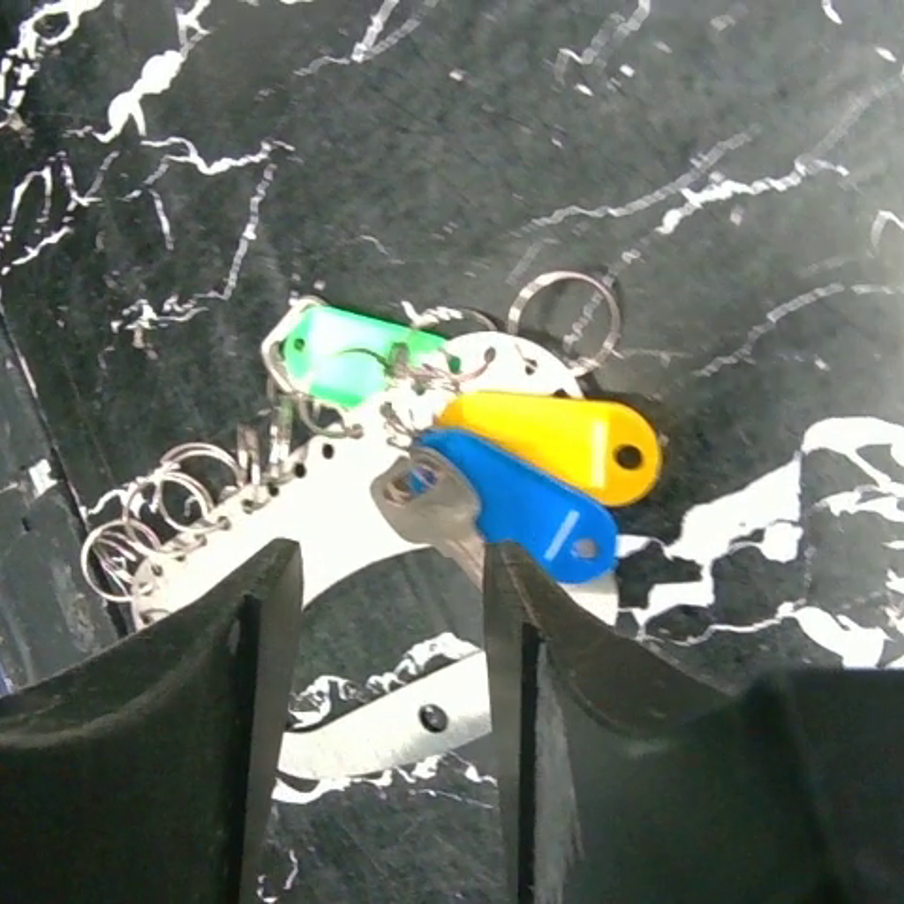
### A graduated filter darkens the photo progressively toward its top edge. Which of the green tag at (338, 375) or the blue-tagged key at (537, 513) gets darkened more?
The green tag.

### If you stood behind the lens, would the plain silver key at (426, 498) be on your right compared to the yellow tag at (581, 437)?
No.

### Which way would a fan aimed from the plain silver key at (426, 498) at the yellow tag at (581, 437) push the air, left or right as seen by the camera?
Right.

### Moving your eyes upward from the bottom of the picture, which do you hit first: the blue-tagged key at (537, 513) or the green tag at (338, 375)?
The blue-tagged key.

